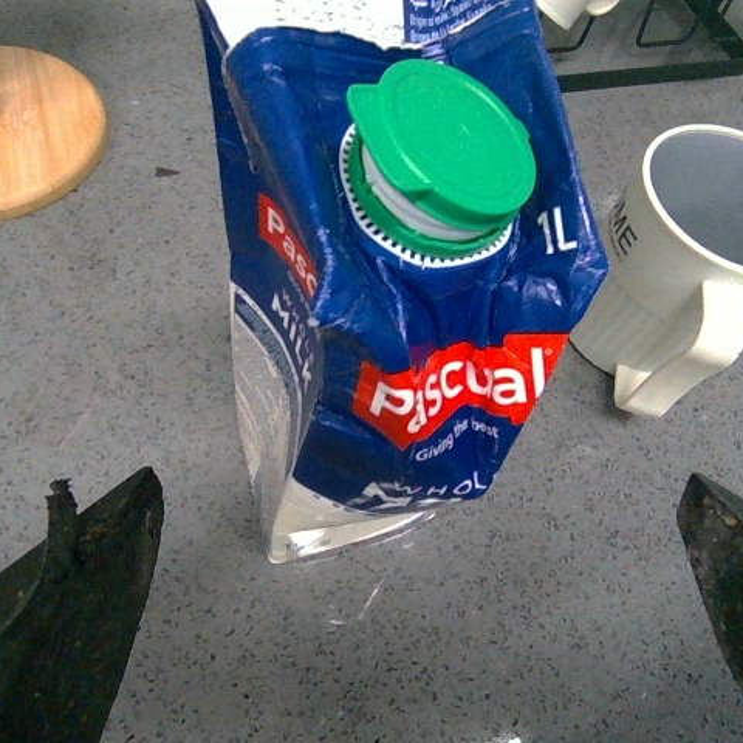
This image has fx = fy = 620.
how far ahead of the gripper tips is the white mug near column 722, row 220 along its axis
212 mm

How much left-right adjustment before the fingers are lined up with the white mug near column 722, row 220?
Right: 164 mm

